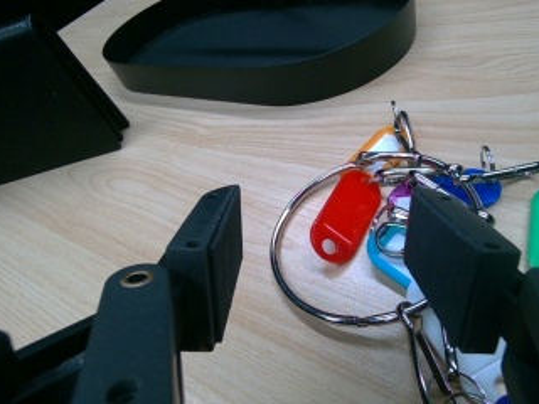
[request] Of the black wallet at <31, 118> and the red tag at <341, 226>, is the black wallet the one that isn't nearer the camera?
[reply] yes
[request] Suppose the picture is shown in a mirror. Does the black wallet then appear on the left?
[reply] no
[request] Along the image's horizontal, which way should someone push the red tag at <341, 226> to move it toward the black wallet, left or right?
[reply] left
[request] If you slide a card upward over the picture from the bottom, which of the black wallet or the red tag at <341, 226> disappears sooner?
[reply] the red tag
